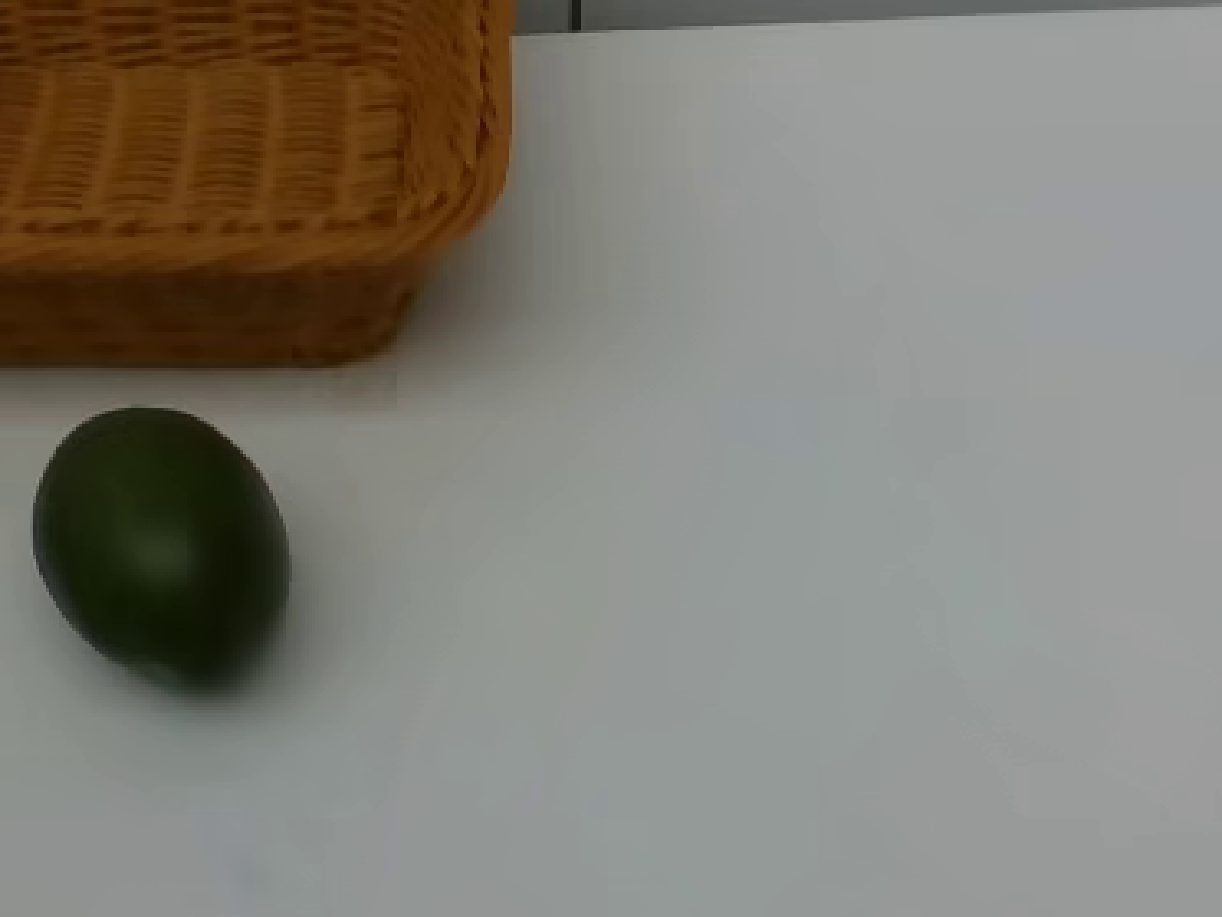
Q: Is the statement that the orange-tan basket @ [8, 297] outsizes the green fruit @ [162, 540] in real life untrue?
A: no
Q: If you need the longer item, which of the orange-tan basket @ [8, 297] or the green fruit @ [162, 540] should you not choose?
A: the green fruit
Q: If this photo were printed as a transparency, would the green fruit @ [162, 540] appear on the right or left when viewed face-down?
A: right
